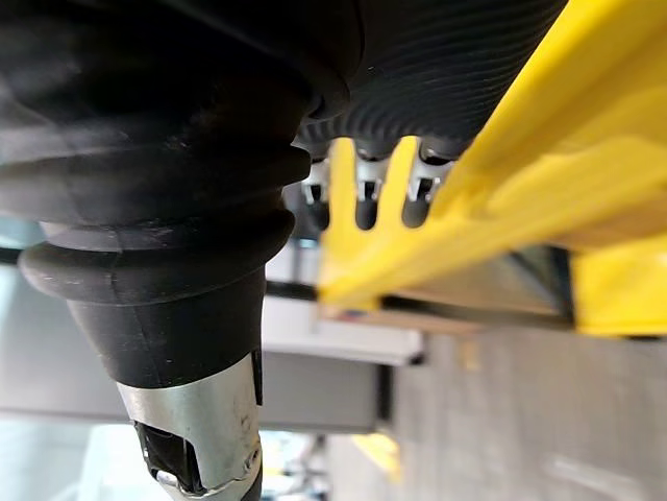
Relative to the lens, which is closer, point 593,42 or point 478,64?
point 478,64

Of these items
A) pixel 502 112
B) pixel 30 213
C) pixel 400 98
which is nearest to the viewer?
pixel 30 213

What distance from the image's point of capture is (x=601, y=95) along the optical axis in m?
0.101

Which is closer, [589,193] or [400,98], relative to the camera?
[400,98]

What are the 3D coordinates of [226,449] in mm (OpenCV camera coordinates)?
(-27, 50, 86)

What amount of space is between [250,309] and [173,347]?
0.018m

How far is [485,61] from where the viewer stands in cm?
6.6

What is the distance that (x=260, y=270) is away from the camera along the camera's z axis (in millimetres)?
71

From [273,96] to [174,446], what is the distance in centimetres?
8.5

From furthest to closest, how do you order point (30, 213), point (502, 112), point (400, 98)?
1. point (502, 112)
2. point (400, 98)
3. point (30, 213)

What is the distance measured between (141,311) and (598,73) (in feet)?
0.474

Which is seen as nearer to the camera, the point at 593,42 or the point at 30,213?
the point at 30,213

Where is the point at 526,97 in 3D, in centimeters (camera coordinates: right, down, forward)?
(7.2, -5.9, 11.2)

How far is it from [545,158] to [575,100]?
22 millimetres

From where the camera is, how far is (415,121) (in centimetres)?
8.9

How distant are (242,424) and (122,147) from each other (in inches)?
2.87

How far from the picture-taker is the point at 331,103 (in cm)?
6.4

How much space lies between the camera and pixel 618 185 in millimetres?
122

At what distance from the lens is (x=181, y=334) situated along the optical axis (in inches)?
2.59

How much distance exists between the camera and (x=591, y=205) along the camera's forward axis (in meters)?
0.133

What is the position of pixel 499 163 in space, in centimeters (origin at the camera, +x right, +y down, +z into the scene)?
(7.7, -4.4, 13.9)

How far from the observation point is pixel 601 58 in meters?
0.094
